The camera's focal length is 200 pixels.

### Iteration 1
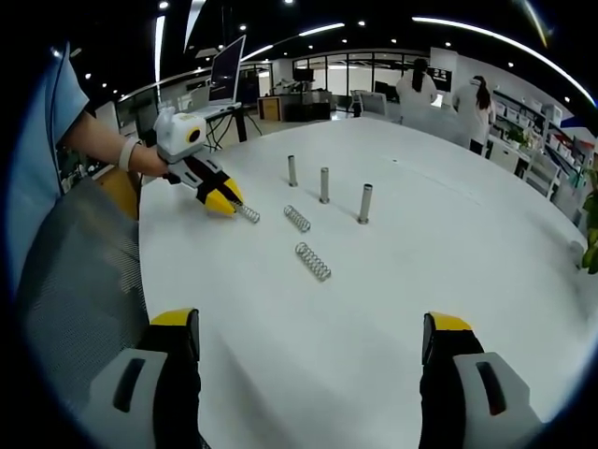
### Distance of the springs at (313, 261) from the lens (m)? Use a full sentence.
The springs at (313, 261) have a depth from the camera of 0.218 metres.

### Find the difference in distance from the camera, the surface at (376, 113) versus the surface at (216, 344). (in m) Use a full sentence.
With the surface at (216, 344) set to zero depth, the surface at (376, 113) sits at 2.008 metres.

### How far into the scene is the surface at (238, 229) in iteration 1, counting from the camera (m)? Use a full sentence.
From where the picture was taken, the surface at (238, 229) in iteration 1 is about 0.279 metres away.


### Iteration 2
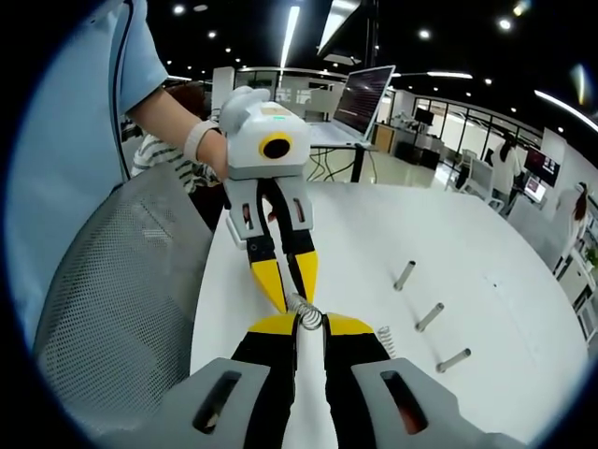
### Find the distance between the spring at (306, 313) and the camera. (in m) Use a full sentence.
The camera's distance to the spring at (306, 313) comes out to 0.124 metres.

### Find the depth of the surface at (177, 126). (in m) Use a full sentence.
Seen from the camera, the surface at (177, 126) lies at a depth of 0.210 metres.

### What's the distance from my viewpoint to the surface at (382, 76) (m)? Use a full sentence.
Measured from the camera, the surface at (382, 76) is 0.382 metres away.

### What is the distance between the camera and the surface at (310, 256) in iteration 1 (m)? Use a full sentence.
In camera coordinates, the surface at (310, 256) in iteration 1 has a depth of 0.223 metres.

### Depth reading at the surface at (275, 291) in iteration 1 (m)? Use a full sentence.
The range from the camera to the surface at (275, 291) in iteration 1 is 0.200 metres.

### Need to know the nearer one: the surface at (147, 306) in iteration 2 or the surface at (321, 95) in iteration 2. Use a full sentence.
Between the surface at (321, 95) in iteration 2 and the surface at (147, 306) in iteration 2, the nearer to the camera turns out to be the surface at (147, 306) in iteration 2.

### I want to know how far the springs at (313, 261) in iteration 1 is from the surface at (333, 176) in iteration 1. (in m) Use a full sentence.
The direct distance between the springs at (313, 261) in iteration 1 and the surface at (333, 176) in iteration 1 works out to 0.235 metres.

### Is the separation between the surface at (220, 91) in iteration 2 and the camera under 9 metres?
yes

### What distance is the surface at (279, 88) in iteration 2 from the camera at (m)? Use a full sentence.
The camera sees the surface at (279, 88) in iteration 2 at a depth of 4.931 metres.

